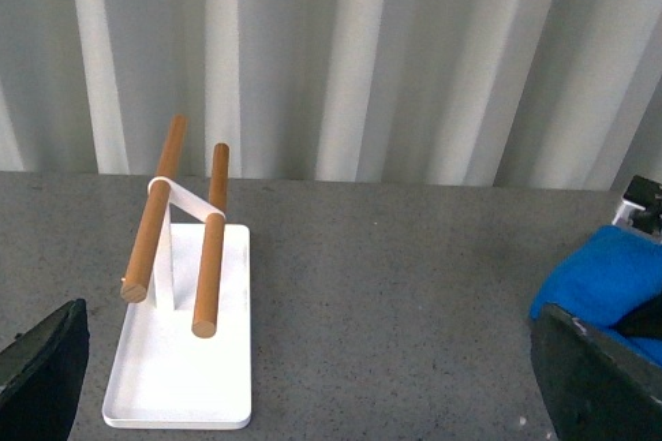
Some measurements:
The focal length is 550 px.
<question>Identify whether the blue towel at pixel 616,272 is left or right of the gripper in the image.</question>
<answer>Right</answer>
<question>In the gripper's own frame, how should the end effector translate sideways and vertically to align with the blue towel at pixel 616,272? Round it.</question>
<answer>Right 11 inches, down 7 inches</answer>
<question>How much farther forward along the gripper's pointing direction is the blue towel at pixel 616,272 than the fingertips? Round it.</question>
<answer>10 inches</answer>
